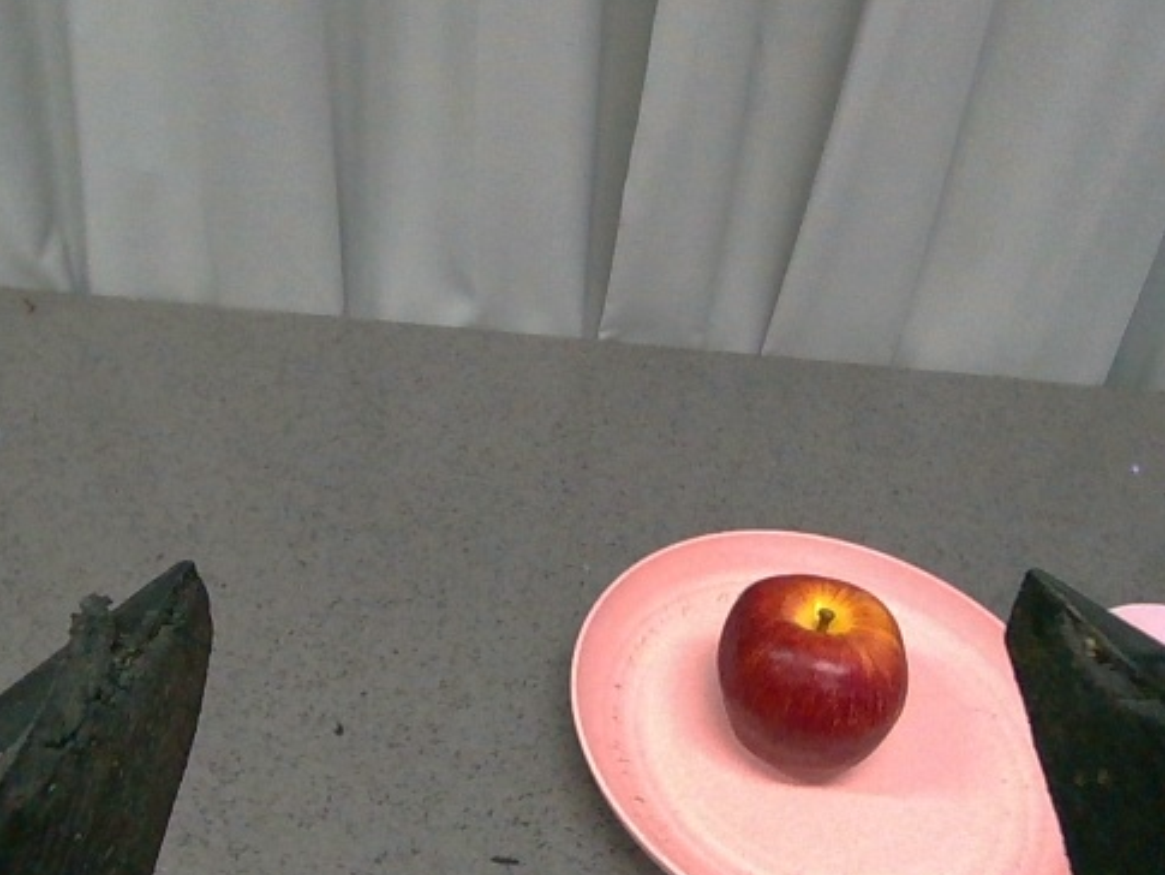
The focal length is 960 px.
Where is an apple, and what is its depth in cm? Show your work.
Pixel: (810, 647)
Endpoints: (811, 575), (811, 777)
Size in pixels = 777 - 575 = 202 px
Physical size ≈ 8.3 cm
Distance from the camera = focal length * physical size / size in pixels = 960 * 8.3 / 202 = 39.4 cm
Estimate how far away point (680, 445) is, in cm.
63.5
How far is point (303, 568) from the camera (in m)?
0.52
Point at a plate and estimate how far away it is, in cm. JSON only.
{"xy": [923, 864], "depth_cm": 38.0}
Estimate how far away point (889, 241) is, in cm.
67.7
